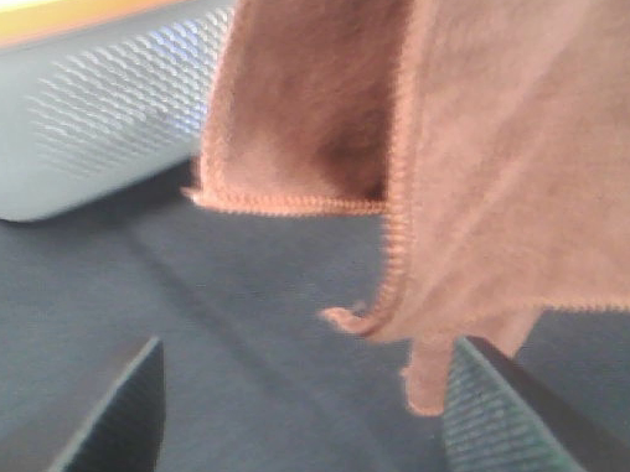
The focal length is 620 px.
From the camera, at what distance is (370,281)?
49.3 centimetres

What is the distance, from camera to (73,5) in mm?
369

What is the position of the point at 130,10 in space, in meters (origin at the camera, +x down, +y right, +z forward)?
(-0.146, -0.119, 0.398)

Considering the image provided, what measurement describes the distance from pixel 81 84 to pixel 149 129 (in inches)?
3.35

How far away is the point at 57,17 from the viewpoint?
36.9cm

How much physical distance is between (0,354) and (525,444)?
15.92 inches

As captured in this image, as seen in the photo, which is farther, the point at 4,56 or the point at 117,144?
the point at 117,144

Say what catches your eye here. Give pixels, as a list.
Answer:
- towel (504, 130)

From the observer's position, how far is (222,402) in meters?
0.410

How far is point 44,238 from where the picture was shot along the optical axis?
48.7 cm

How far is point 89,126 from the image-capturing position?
458 mm

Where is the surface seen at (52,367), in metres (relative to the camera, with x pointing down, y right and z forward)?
(0.087, -0.174, 0.413)

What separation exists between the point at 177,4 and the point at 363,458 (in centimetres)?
32.3

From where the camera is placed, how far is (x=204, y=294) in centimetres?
46.7

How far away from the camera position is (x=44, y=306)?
44.4 cm

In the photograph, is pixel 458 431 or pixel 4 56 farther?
pixel 4 56

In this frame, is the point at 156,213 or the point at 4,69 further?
the point at 156,213

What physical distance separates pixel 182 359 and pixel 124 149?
0.183 m
